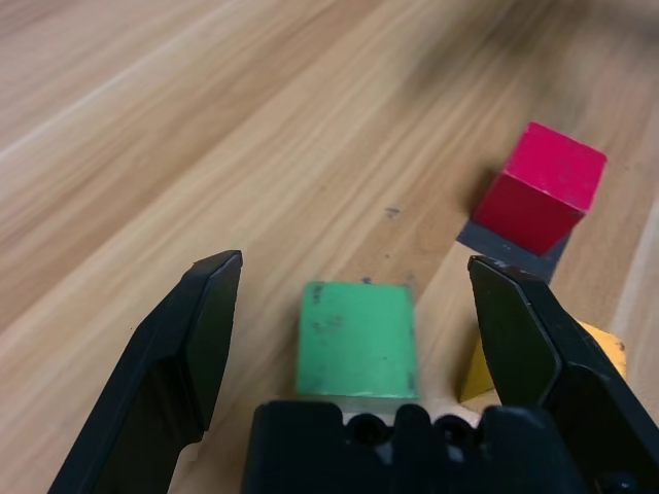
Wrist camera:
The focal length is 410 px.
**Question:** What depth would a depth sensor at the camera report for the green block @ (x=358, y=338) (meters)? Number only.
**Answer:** 0.135

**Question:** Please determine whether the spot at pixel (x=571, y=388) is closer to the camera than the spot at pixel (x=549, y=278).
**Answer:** yes

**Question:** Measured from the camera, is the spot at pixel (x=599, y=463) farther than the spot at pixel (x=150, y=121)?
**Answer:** no

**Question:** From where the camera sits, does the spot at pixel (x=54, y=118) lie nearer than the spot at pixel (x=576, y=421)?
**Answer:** no

